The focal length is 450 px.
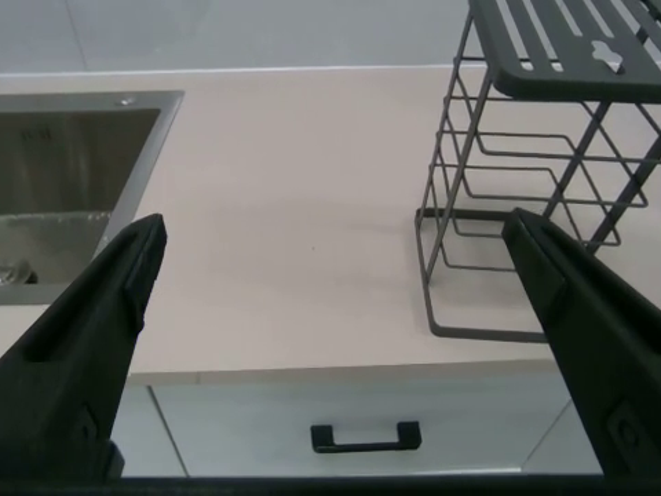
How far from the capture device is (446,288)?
0.376 meters

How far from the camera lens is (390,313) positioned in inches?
14.00

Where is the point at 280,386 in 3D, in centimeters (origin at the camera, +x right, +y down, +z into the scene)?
(-4.2, 11.1, 35.5)

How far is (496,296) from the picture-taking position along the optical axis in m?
0.370

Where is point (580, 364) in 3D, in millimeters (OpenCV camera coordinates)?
(53, 25, 97)

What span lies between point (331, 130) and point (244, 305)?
30.4cm

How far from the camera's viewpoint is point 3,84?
2.275ft

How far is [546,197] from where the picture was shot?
464mm

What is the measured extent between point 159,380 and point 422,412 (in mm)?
234

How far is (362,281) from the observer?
1.248 ft

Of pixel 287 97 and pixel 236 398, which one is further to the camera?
pixel 287 97

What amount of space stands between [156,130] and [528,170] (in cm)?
45.9

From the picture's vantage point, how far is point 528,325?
0.350 meters

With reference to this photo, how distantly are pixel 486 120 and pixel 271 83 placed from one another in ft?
1.040

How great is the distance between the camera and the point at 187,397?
34.9 centimetres

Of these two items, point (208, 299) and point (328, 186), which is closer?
point (208, 299)

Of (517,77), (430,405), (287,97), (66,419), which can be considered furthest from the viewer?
(287,97)

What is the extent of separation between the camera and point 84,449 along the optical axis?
7.5 centimetres

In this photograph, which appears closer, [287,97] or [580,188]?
[580,188]

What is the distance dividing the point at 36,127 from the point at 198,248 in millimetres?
422

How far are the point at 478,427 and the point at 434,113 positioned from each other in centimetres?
39.7

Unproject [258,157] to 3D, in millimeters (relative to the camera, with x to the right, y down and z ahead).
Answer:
(-87, -106, 525)

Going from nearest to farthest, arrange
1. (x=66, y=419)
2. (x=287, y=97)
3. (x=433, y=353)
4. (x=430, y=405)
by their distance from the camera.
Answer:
(x=66, y=419)
(x=433, y=353)
(x=430, y=405)
(x=287, y=97)
